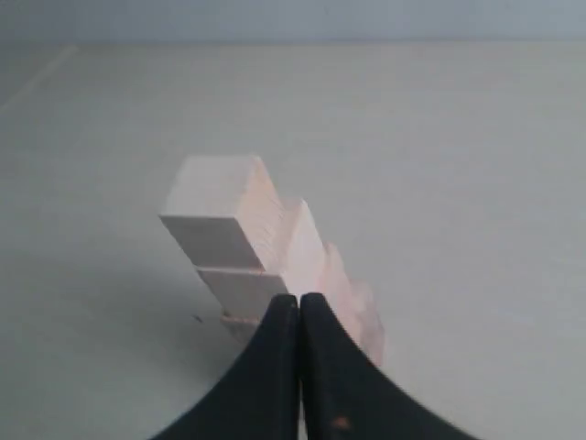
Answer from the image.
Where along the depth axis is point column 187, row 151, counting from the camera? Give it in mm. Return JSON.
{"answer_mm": 616}
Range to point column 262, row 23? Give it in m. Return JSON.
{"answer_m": 0.712}
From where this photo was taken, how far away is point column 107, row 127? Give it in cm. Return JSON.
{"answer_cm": 70.5}
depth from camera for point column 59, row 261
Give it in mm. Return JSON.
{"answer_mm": 544}
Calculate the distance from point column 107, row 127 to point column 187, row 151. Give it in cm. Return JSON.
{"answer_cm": 17.5}
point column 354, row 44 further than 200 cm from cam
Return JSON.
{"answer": false}
